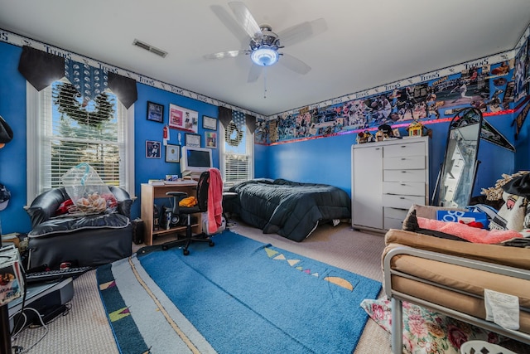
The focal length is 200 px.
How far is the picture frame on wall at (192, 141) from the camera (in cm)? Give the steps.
Edges: (184, 139), (201, 139)
Actual span ≈ 30.5 cm
Span in the image = 201 - 184 = 17 px
Distance from the camera = focal length · actual span / span in the image = 200 · 30.5 / 17 = 358.8 cm
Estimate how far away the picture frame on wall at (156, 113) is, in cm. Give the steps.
Edges: (155, 102), (155, 122)
Actual span ≈ 31.3 cm
Span in the image = 122 - 102 = 20 px
Distance from the camera = focal length · actual span / span in the image = 200 · 31.3 / 20 = 313.0 cm
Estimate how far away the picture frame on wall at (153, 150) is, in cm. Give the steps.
Edges: (153, 140), (153, 158)
Actual span ≈ 29.0 cm
Span in the image = 158 - 140 = 18 px
Distance from the camera = focal length · actual span / span in the image = 200 · 29.0 / 18 = 322.2 cm
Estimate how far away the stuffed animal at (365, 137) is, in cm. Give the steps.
Edges: (356, 137), (373, 137)
Actual span ≈ 29.4 cm
Span in the image = 373 - 356 = 17 px
Distance from the camera = focal length · actual span / span in the image = 200 · 29.4 / 17 = 345.9 cm
